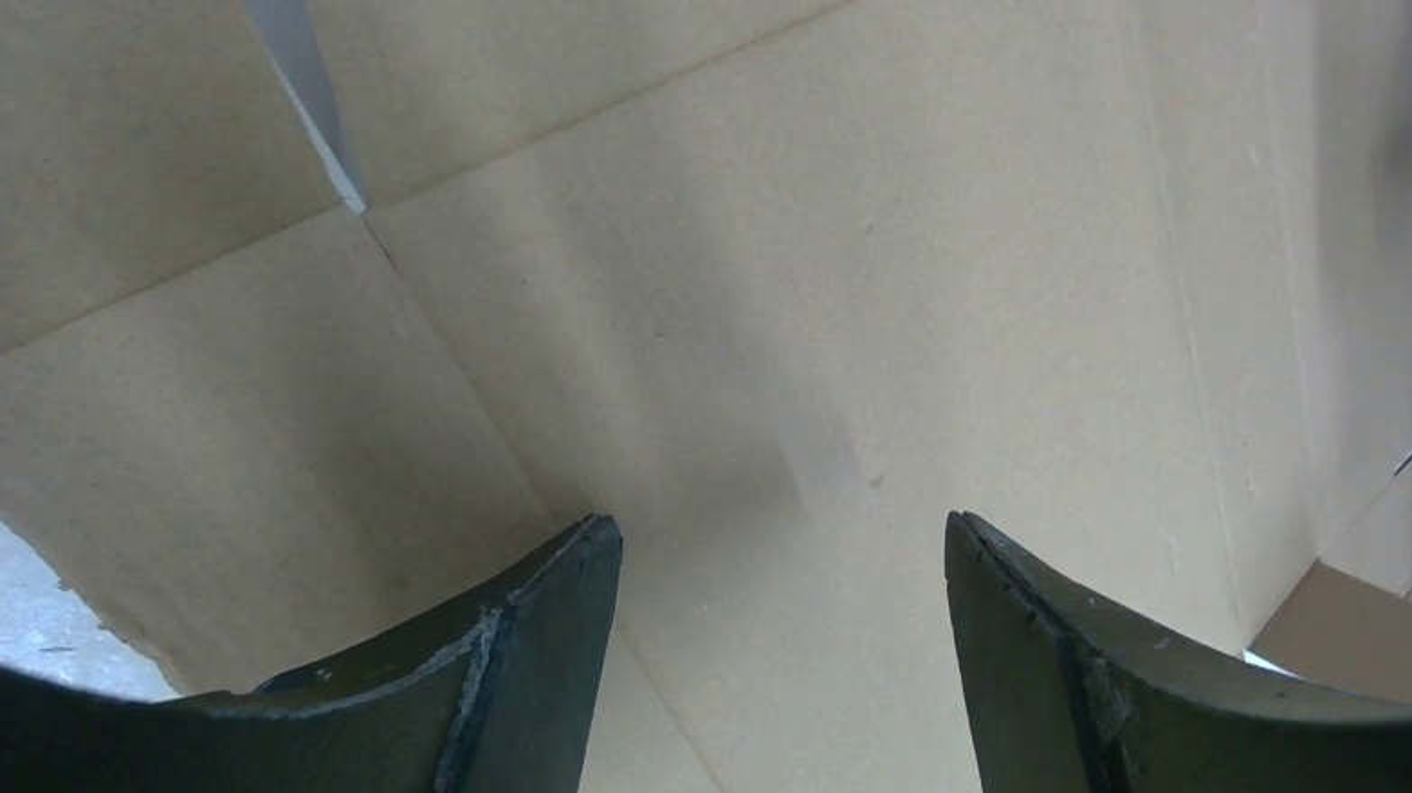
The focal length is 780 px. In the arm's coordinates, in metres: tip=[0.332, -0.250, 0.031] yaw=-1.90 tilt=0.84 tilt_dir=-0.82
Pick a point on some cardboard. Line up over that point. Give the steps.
Cardboard: at (1351, 638)
Where the gripper would land: (734, 510)
Error right in the picture ≈ 0.258 m
Error up in the picture ≈ -0.081 m
Picture right, in the arm's axes = (cos(yaw), sin(yaw)) = (cos(-1.90), sin(-1.90)) = (-0.323, -0.946)
Picture up, in the arm's axes = (-sin(yaw), cos(yaw)) = (0.946, -0.323)
Move = error right × picture right + error up × picture up = 0.258 × (-0.323, -0.946) + (-0.081) × (0.946, -0.323) = (-0.160, -0.218) m
Target = tip + move = (0.332, -0.250) + (-0.160, -0.218) = (0.172, -0.468) m
Length of the move = √((-0.160)² + (-0.218)²) = 0.270 m
Lined up already (within 0.02 m)? 0.270 ≥ 0.02, so no
